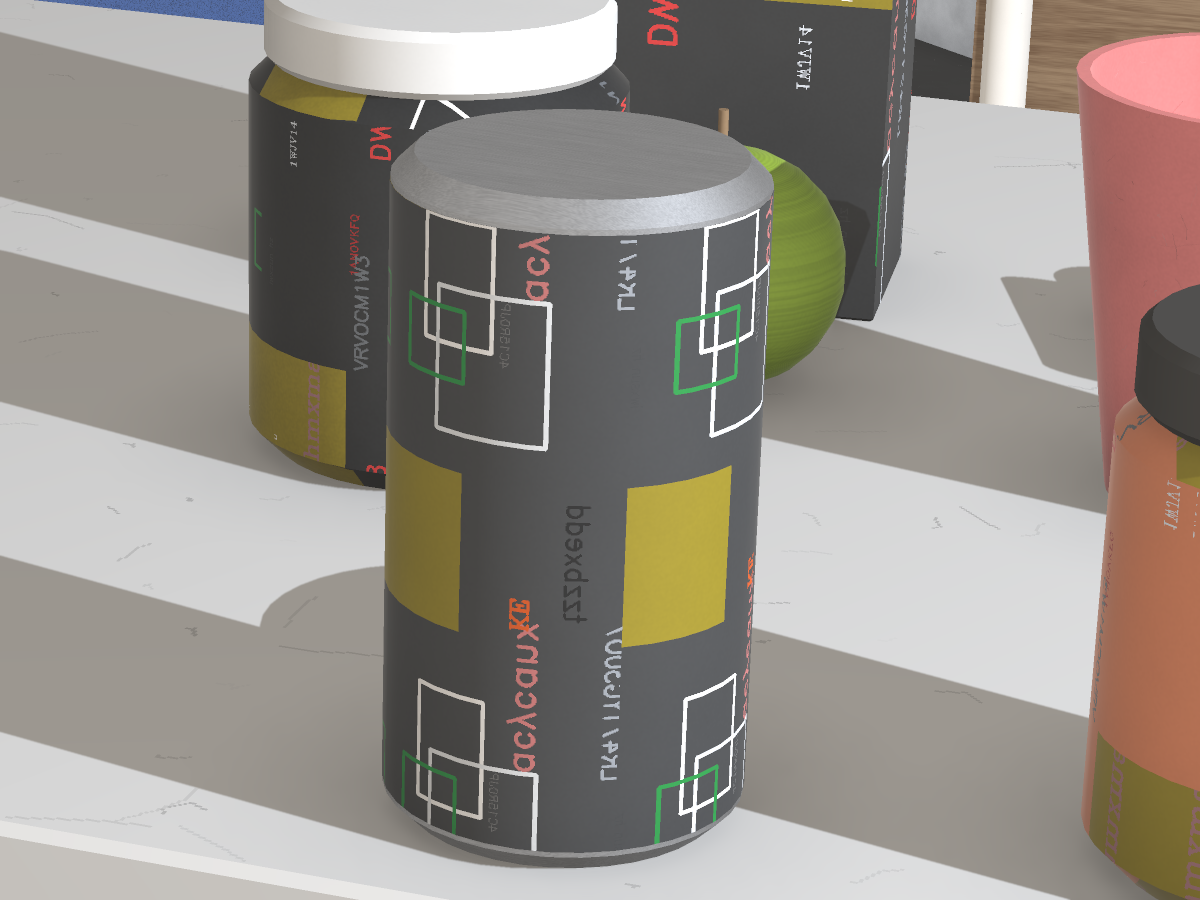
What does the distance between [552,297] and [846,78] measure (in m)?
0.33

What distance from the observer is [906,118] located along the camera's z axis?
0.97 metres

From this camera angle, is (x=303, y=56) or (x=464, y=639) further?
(x=303, y=56)

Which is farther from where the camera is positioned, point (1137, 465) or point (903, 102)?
point (903, 102)

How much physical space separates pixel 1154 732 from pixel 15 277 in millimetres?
422

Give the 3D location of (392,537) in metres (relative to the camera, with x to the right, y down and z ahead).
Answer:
(-0.036, 0.015, 0.639)

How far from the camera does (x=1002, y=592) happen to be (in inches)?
30.24

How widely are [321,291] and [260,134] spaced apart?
0.04m

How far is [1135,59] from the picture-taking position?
0.83 metres

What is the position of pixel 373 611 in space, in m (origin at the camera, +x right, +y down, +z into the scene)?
(-0.046, 0.033, 0.747)

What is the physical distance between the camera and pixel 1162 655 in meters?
0.62

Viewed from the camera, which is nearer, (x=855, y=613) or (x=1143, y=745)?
(x=1143, y=745)

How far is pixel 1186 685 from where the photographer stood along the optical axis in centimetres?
61.3

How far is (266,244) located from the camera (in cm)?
80.9

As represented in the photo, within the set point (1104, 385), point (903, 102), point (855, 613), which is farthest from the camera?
point (903, 102)

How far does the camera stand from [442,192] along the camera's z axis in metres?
0.61

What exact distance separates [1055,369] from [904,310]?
0.06 meters

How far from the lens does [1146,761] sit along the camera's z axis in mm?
624

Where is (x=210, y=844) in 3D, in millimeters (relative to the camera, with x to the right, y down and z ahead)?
(-69, 70, 645)

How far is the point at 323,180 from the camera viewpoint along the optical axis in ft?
2.59

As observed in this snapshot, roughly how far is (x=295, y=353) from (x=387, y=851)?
0.623 ft

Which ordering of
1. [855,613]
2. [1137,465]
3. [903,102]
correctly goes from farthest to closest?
[903,102] → [855,613] → [1137,465]

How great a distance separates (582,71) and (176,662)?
16.5cm
